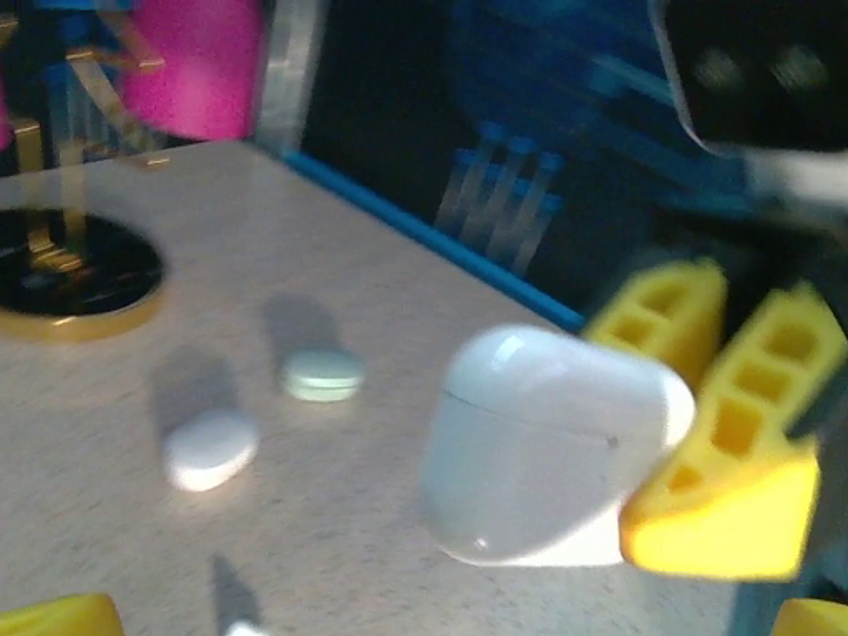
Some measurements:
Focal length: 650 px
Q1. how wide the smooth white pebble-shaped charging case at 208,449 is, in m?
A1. 0.043 meters

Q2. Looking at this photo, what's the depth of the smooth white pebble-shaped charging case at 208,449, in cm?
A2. 38.5 centimeters

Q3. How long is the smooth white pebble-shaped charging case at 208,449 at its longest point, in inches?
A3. 2.4 inches

